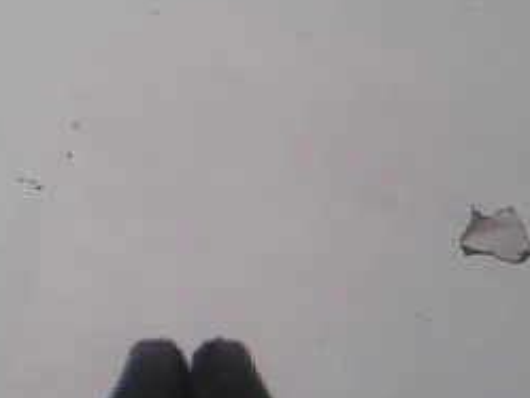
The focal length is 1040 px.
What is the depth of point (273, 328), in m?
0.29
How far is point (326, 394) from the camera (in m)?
0.27
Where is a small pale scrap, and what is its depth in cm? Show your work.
Pixel: (497, 237)
Opposite edges: (462, 235), (526, 235)
Size in pixels = 526 - 462 = 64 px
Actual size ≈ 1.9 cm
Depth = focal length × actual size / size in pixels = 1040 × 1.9 / 64 = 30.9 cm
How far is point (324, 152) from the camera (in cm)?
33.9
